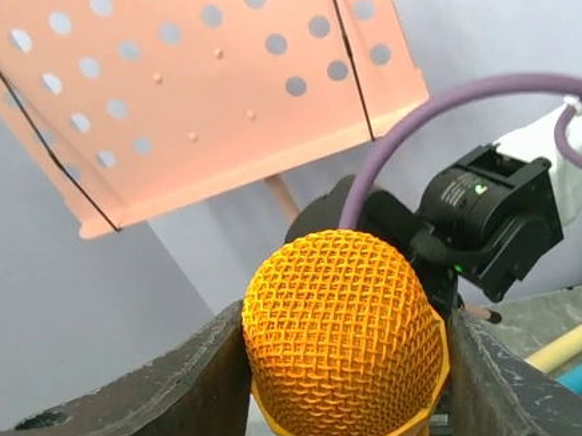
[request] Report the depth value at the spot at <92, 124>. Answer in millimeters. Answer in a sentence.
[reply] I'd estimate 607mm.
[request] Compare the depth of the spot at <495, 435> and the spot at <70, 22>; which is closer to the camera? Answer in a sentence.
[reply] It's the spot at <495, 435>.
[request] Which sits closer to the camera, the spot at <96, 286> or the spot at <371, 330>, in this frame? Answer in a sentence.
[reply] It's the spot at <371, 330>.
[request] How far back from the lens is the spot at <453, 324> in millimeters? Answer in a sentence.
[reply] The camera is 126mm from the spot at <453, 324>.
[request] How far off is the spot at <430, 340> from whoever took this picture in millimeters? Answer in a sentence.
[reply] It's roughly 123mm from the lens.
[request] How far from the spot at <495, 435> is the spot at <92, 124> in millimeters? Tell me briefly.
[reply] 585mm
